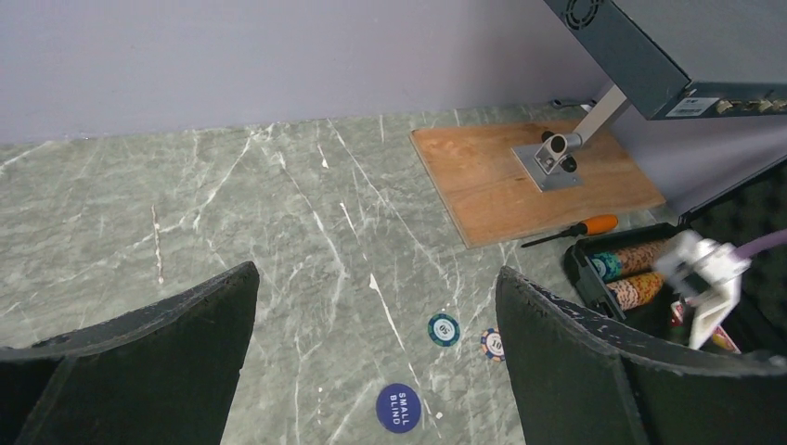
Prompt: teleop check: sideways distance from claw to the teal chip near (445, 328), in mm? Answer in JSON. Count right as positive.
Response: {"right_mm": 67}

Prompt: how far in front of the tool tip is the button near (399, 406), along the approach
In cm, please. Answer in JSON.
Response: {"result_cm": 3.4}

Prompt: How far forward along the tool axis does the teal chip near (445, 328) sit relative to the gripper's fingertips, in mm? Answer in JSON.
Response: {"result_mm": 125}

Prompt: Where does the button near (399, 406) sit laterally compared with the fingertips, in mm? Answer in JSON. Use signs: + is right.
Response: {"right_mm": 13}

